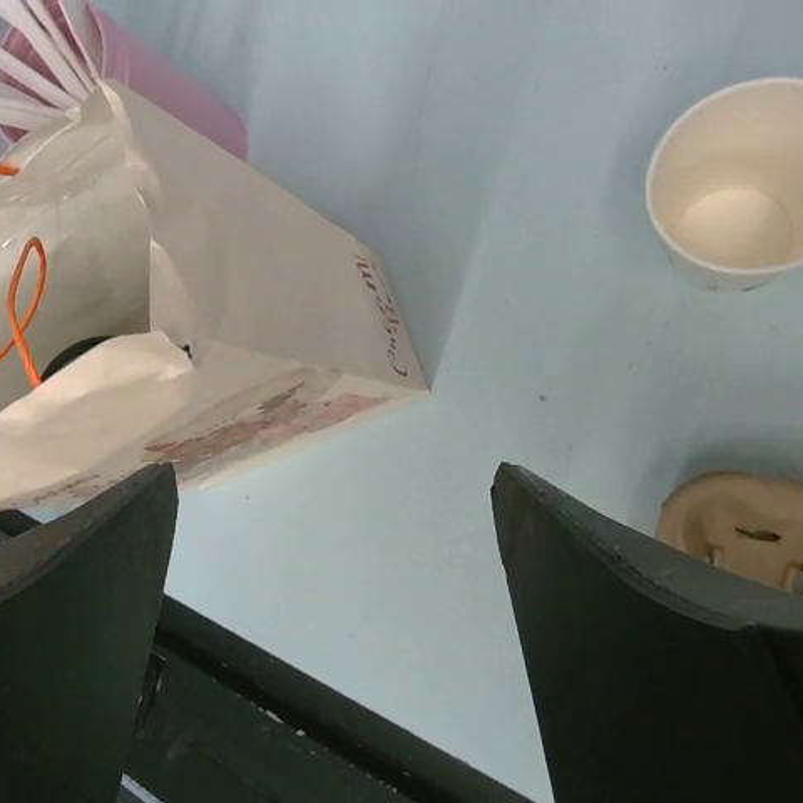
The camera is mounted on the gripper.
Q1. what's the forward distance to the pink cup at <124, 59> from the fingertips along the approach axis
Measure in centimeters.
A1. 34.6 cm.

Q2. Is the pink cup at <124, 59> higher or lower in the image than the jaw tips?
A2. Higher.

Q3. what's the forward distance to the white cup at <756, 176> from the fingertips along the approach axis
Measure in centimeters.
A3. 24.0 cm.

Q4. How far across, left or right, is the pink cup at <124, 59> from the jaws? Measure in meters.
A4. Left: 0.134 m.

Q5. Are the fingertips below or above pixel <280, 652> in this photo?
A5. Above.

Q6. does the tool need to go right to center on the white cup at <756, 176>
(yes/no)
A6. Yes.

